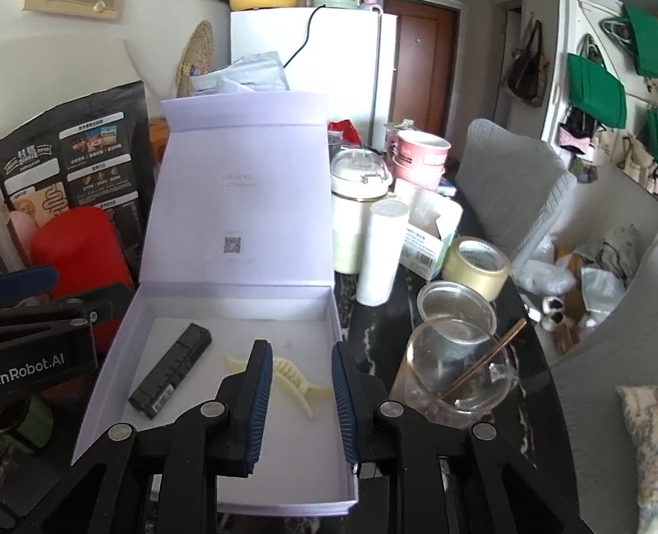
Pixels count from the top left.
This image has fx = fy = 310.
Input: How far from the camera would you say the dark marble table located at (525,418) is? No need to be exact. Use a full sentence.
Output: The distance from the camera to the dark marble table located at (525,418) is 27 cm.
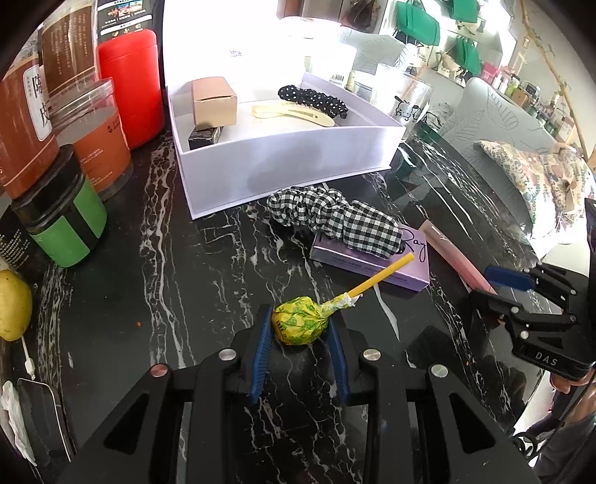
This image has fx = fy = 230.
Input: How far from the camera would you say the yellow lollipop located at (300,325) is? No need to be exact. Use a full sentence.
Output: The distance from the camera to the yellow lollipop located at (300,325) is 10 cm.
